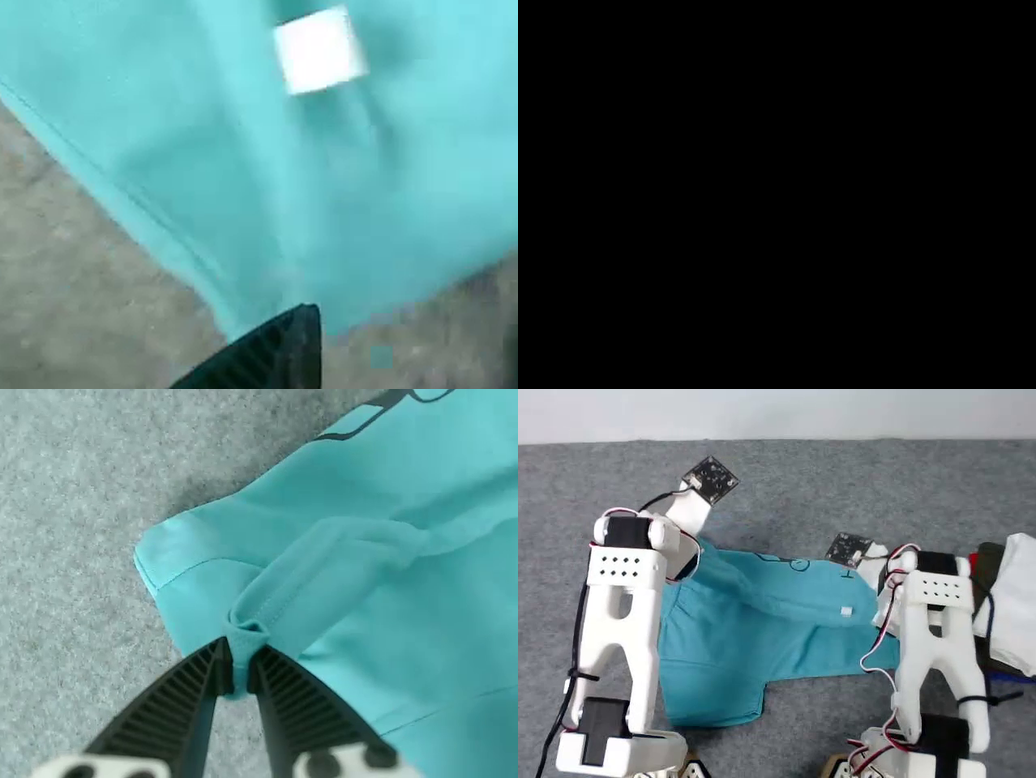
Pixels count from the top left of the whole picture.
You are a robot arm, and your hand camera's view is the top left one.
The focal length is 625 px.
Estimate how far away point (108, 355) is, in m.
0.201
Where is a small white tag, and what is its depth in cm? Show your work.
Position in the image: (318, 51)
Opposite edges: (281, 64), (355, 38)
Size in pixels = √((355 - 281)² + (64 - 38)²) = 78 px
Actual size ≈ 2.1 cm
Distance from the camera = focal length · actual size / size in pixels = 625 · 2.1 / 78 = 16.8 cm
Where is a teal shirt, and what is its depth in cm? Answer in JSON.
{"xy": [364, 147], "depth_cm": 18.2}
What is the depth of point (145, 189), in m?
0.178
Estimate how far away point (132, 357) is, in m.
0.202
